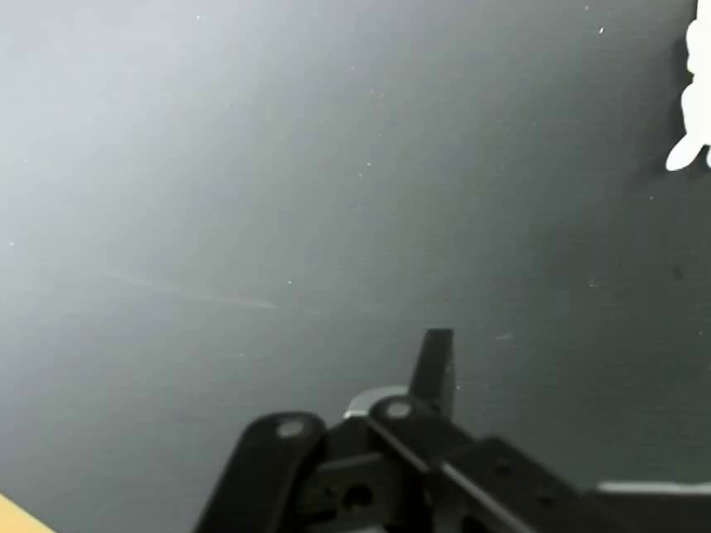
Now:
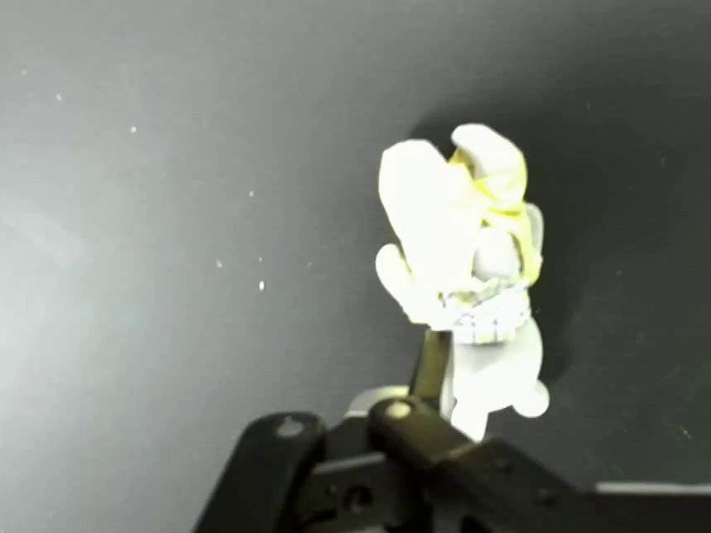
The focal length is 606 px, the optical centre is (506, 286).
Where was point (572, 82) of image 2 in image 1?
out of view
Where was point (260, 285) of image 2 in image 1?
[601, 29]
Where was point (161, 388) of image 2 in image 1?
[515, 74]
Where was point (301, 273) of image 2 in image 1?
[627, 30]
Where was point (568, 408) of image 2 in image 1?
out of view
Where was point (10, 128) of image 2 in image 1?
out of view
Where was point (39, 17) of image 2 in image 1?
out of view
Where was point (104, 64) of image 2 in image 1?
out of view
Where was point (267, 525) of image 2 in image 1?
on the gripper
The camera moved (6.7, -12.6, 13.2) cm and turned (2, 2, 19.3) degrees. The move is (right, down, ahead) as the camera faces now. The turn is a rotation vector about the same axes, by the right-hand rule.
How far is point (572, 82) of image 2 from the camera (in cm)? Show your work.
Match in image 1: out of view, so can't triangulate
Depth: about 16.9 cm
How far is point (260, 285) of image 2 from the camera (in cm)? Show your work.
Match in image 1: (601, 29)
Lens distortion: small
With the camera's turn undone = (601, 29) rotated by (-2, -2, -19.3) degrees = (494, 41)
Disparity in y = 41 - 285 = -244 px
Pixels from centre = 41 - 286 = -245 px
Depth = (focal length * move down - pixels from centre * move ahead) / disparity = (606 * (-12.6) - (-245) * 13.2) / (-244) = (-7635.6 - (-3234)) / (-244) = -4401.6 / (-244) = 18.0 cm
